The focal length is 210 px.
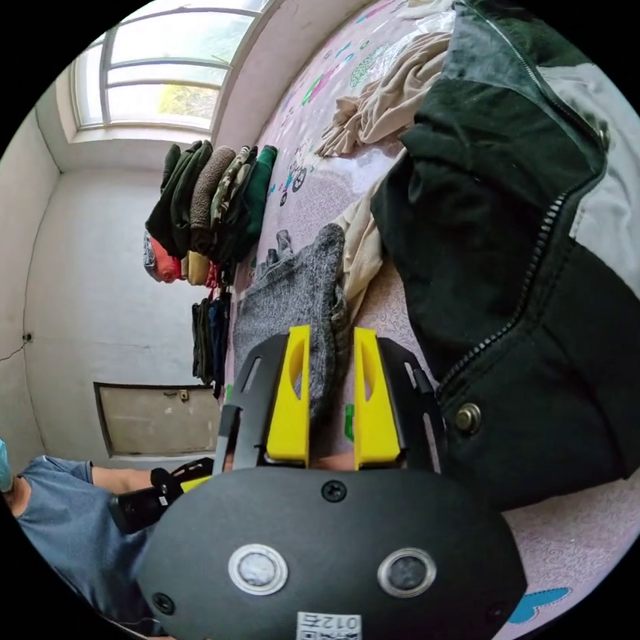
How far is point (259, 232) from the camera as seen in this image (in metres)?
0.784

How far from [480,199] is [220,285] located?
137.3 centimetres

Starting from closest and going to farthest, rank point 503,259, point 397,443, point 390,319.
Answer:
point 397,443, point 503,259, point 390,319

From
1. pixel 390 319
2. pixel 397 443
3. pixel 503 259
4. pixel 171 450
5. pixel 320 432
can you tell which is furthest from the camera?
pixel 171 450

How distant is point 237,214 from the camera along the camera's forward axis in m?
0.703

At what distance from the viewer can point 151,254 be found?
1026mm

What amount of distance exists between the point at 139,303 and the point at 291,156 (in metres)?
2.832

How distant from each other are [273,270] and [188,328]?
279.4cm

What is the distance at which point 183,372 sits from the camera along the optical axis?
8.631 ft

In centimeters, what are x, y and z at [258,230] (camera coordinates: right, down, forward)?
(-24.6, -35.6, 77.9)

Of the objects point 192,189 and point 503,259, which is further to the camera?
point 192,189

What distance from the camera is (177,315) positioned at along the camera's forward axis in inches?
100.70

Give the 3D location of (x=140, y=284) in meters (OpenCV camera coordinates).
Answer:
(-2.414, -0.495, 2.218)

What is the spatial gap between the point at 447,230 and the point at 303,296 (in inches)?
10.22

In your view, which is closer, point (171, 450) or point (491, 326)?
point (491, 326)

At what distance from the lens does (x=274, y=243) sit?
61.1 cm

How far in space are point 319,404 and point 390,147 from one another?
37.7cm

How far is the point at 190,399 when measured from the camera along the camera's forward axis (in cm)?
271.1

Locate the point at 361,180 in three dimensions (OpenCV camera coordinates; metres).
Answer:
(0.065, -0.224, 0.293)

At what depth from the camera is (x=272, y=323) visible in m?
0.481

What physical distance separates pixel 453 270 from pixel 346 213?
201mm

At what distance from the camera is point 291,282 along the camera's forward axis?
43.3cm

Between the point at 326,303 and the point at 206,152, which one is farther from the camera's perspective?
the point at 206,152
